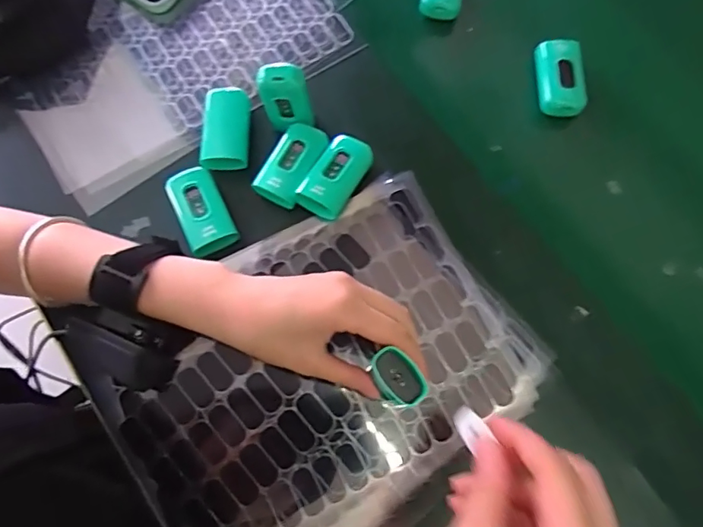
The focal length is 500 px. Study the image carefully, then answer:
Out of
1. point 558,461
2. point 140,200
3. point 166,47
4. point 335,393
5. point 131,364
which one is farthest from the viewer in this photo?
point 166,47

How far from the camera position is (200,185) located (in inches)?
15.22

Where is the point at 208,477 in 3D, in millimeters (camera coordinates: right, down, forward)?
(-96, 144, 336)

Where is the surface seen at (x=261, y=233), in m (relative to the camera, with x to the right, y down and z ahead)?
(-0.072, -0.024, 0.395)

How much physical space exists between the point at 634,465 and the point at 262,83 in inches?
14.88

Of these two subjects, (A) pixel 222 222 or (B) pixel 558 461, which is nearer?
(B) pixel 558 461

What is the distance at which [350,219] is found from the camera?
387mm

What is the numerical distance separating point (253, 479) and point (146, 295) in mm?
143

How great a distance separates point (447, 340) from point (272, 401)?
0.133 metres

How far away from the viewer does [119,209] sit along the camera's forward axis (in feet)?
1.322

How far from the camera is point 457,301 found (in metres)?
0.371

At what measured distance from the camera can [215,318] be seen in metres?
0.306

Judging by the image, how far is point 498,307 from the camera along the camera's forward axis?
1.240 ft

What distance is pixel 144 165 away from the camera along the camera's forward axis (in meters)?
0.416

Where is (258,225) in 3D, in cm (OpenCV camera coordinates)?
(-7.4, -3.1, 39.7)

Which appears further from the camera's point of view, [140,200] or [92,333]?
[140,200]

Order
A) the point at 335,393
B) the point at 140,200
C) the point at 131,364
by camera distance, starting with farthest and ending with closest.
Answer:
the point at 140,200, the point at 335,393, the point at 131,364

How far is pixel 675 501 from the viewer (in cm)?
34.5

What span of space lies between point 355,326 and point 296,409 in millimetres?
96

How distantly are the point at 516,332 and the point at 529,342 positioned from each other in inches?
0.48

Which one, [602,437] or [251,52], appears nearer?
[602,437]

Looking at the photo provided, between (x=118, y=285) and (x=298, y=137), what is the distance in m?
0.177

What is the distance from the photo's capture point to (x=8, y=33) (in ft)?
1.352
